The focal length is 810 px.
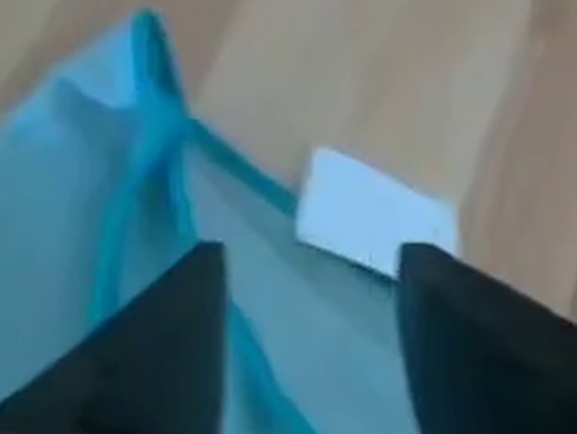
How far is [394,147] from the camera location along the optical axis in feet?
0.816

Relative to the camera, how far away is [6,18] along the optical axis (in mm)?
216

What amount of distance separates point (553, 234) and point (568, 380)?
0.199 meters

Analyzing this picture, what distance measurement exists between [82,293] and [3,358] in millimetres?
24

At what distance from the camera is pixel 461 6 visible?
27.2cm

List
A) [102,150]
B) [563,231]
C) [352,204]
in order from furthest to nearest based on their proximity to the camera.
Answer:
1. [563,231]
2. [352,204]
3. [102,150]

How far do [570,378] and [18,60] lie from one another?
7.21 inches

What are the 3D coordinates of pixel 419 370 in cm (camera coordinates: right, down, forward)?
(1.5, 1.8, 9.9)

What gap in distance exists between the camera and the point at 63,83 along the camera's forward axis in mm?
215

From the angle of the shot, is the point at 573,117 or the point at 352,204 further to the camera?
the point at 573,117

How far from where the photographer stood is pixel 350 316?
0.227m

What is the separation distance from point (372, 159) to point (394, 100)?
0.074 feet

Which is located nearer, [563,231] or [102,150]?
[102,150]

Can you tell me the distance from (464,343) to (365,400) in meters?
0.142

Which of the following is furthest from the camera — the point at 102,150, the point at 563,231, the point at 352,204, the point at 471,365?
the point at 563,231

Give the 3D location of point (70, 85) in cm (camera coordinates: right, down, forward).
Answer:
(-6.0, -3.6, 21.6)

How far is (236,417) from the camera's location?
8.23 inches

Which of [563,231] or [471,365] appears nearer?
[471,365]

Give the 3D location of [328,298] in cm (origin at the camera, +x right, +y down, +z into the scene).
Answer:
(1.0, 2.2, 22.7)

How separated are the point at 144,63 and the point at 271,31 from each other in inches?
1.70

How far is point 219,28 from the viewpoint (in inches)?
9.39

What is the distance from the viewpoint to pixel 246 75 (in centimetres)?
23.8

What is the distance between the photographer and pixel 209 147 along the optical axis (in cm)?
22.6
